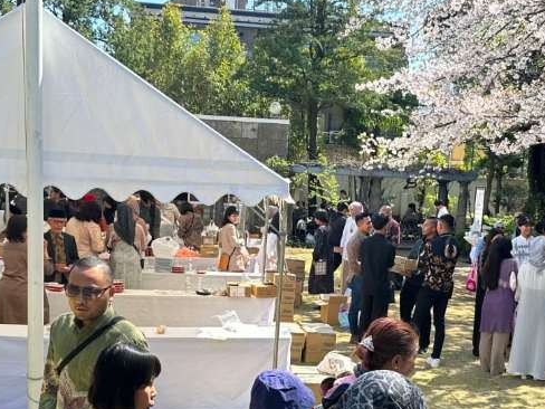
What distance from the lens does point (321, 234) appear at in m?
14.1

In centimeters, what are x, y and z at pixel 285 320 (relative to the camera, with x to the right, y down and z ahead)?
(17, 151, 1017)

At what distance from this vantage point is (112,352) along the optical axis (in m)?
2.49

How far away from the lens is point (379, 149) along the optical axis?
61.2ft

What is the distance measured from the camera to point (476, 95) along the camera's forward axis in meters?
14.0

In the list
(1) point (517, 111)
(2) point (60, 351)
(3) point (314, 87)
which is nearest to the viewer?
(2) point (60, 351)

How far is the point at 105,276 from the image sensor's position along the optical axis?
3555 mm

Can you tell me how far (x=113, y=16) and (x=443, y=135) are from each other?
88.5ft

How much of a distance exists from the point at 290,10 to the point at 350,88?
14.4 feet

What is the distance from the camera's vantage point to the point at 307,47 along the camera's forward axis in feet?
115

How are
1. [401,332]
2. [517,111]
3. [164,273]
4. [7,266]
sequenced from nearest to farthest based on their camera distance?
1. [401,332]
2. [7,266]
3. [164,273]
4. [517,111]

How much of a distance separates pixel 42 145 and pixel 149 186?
0.79 m

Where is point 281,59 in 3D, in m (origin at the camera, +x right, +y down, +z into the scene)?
(0.47, -6.23, 35.08)

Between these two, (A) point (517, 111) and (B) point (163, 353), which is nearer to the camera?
(B) point (163, 353)

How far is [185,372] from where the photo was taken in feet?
22.1

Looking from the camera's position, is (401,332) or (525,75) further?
(525,75)

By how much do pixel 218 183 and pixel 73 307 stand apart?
267cm

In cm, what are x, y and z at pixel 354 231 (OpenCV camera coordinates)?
(128, 43, 1211)

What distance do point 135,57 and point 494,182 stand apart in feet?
54.3

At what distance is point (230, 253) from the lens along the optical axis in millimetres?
12363

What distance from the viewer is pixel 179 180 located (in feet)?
19.9

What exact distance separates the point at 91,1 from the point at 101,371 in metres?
36.8

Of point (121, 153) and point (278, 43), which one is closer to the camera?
point (121, 153)
